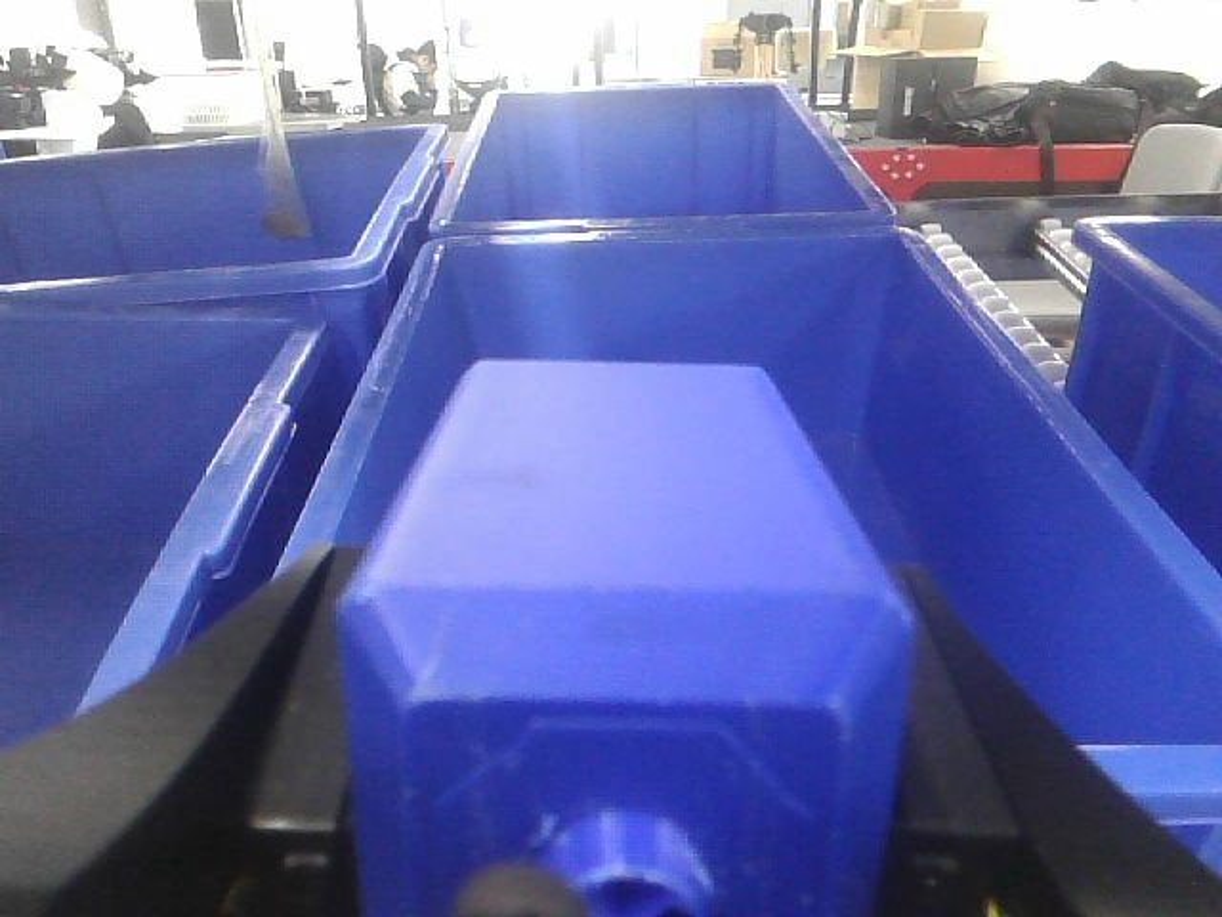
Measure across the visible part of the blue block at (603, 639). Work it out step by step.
Actual size ≈ 4.2 cm
Edges: (344, 639), (909, 639)
Size in pixels = 909 - 344 = 565 px
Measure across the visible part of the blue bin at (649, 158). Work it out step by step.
Actual size ≈ 33.8 cm
Edges: (457, 163), (846, 153)
Size in pixels = √((846 - 457)² + (163 - 153)²) = 389 px
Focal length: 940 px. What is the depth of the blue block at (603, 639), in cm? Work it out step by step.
Depth = focal length × actual size / size in pixels = 940 × 4.2 / 565 = 7.0 cm
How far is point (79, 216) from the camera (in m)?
0.866
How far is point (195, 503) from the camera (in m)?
0.399
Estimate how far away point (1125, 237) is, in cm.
67.4
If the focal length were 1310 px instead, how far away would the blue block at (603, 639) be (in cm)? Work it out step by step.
Depth = focal length × actual size / size in pixels = 1310 × 4.2 / 565 = 9.7 cm
